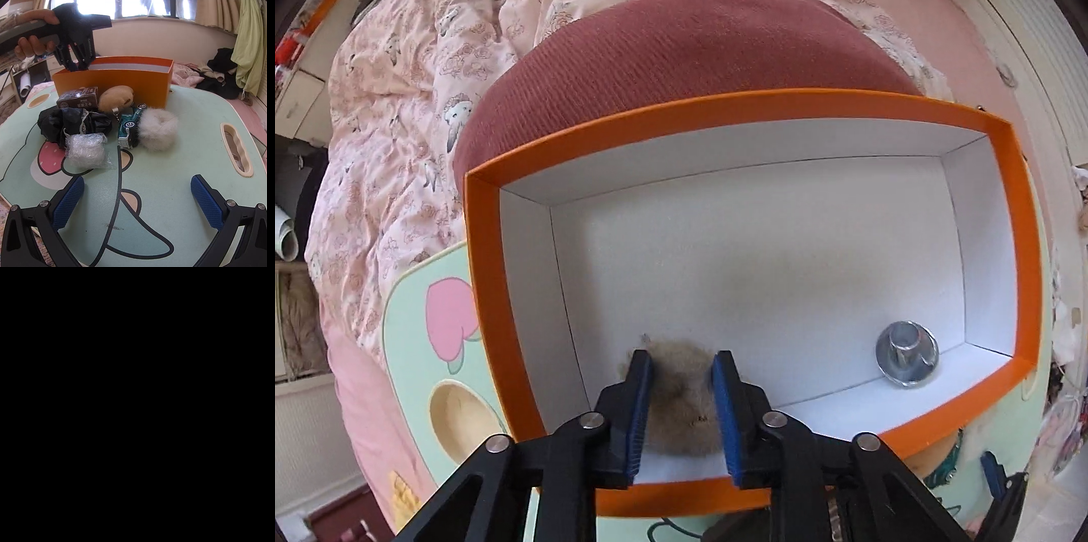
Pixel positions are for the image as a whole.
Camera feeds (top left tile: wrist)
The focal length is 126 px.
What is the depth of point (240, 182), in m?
0.105
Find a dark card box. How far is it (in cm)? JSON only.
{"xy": [78, 100], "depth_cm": 15.7}
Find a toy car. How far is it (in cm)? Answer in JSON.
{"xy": [129, 125], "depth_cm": 14.1}
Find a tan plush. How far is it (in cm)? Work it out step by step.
Pixel: (116, 99)
Opposite edges: (98, 102), (134, 96)
Span in pixels = √((134 - 98)² + (102 - 96)²) = 36 px
True span ≈ 4.8 cm
Distance = focal length · true span / span in pixels = 126 · 4.8 / 36 = 16.8 cm
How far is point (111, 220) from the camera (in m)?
0.095
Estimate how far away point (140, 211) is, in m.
0.101
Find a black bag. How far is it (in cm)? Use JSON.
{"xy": [70, 123], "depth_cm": 13.2}
